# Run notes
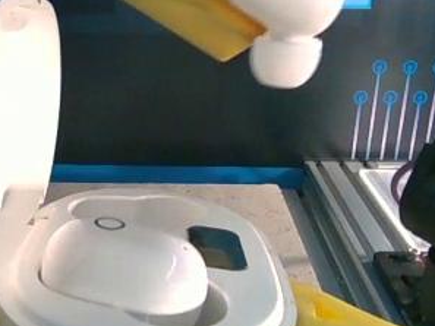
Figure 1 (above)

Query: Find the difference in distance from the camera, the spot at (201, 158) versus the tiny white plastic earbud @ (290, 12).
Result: 65.6 cm.
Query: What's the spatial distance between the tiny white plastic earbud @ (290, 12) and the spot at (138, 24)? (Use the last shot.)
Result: 60.2 cm.
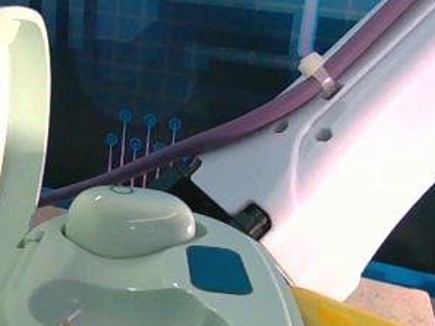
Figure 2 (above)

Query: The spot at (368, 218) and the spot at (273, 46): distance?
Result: 54.5 cm.
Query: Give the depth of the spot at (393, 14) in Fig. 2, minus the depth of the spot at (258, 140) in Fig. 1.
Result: -52.1 cm.
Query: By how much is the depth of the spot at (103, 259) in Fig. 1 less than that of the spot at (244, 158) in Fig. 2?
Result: 13.0 cm.
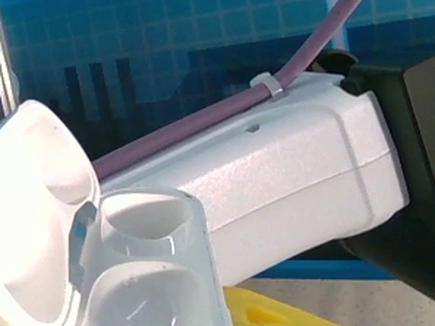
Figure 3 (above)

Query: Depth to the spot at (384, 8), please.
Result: 68.5 cm.
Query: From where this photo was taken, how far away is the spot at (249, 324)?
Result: 8.4 cm.
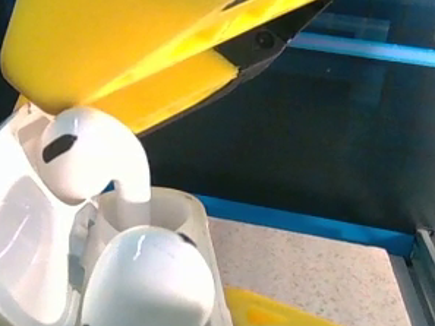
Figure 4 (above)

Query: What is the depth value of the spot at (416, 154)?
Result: 69.7 cm.
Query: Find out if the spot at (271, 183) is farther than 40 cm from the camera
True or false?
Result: True.
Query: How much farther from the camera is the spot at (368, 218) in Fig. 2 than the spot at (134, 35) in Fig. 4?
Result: 11.8 cm.
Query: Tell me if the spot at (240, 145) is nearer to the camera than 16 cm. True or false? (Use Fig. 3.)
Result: False.
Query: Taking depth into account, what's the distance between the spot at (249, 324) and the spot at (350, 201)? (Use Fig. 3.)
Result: 13.6 cm.
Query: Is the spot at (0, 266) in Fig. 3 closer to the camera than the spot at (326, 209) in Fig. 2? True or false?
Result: True.
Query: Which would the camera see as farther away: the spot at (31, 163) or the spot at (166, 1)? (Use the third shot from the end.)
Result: The spot at (166, 1).
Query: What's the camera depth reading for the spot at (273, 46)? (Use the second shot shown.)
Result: 72.2 cm.
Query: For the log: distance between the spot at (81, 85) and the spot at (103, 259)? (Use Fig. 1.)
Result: 63.9 cm.
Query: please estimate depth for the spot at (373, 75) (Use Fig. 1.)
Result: 72.0 cm.
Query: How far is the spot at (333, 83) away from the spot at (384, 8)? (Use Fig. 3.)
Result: 51.2 cm.
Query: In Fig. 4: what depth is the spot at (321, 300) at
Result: 56.4 cm.
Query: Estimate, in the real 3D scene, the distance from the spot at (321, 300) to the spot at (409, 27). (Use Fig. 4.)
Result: 31.0 cm.
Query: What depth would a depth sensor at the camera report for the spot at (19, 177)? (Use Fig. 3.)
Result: 8.1 cm.
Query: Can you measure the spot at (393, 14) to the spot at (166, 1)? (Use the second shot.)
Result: 55.0 cm.
